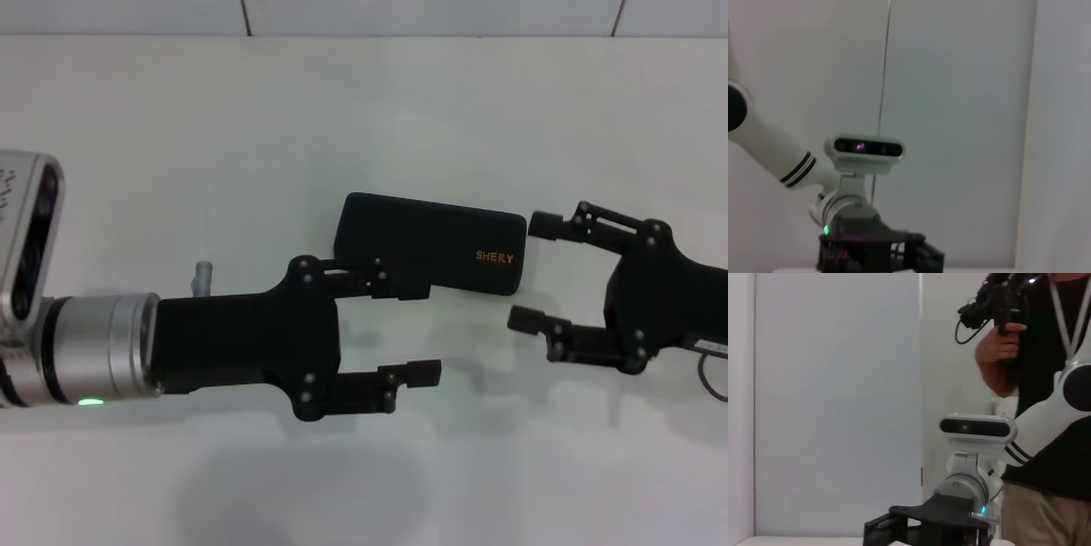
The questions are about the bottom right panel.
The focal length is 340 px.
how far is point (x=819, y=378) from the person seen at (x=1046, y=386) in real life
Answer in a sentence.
The real-world distance between the person seen at (x=1046, y=386) and point (x=819, y=378) is approximately 51.1 centimeters.
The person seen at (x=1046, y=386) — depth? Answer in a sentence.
The range from the camera to the person seen at (x=1046, y=386) is 78.2 centimeters.
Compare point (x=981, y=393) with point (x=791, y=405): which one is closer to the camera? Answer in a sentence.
Comparing point (x=981, y=393) and point (x=791, y=405), the smaller distance from the camera belongs to point (x=791, y=405).
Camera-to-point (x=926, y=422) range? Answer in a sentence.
The z-distance from the camera to point (x=926, y=422) is 159.6 centimeters.
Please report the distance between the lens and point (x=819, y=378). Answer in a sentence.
In camera coordinates, point (x=819, y=378) has a depth of 78.3 centimeters.
